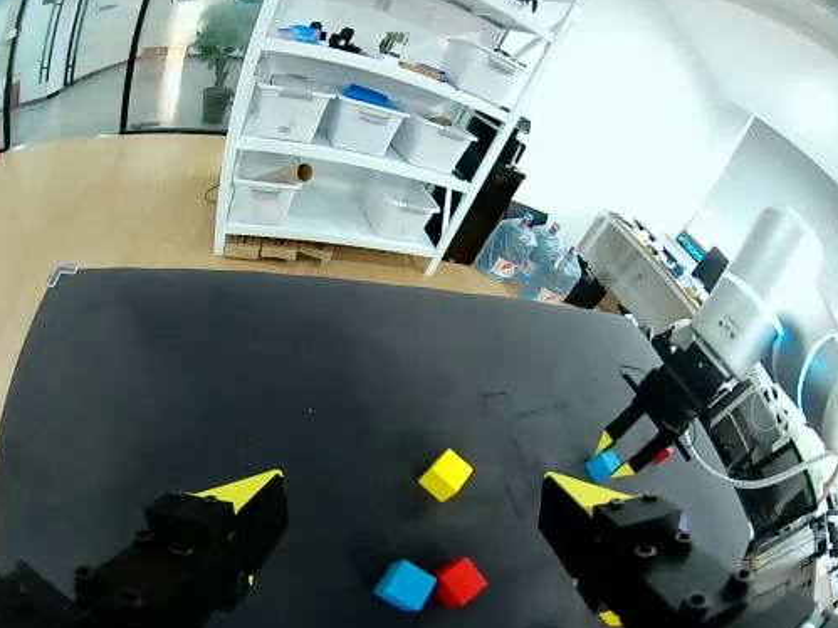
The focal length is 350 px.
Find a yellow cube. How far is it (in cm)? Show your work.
Pixel: (445, 472)
Edge pixels: (429, 495), (462, 458)
Size in the image = sqrt((462 - 429)**2 + (495 - 458)**2) = 50 px
Real size ~ 4.4 cm
Distance = focal length * real size / size in the image = 350 * 4.4 / 50 = 30.8 cm
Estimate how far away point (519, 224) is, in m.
2.011
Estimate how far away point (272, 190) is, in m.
1.304
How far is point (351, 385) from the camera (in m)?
0.345
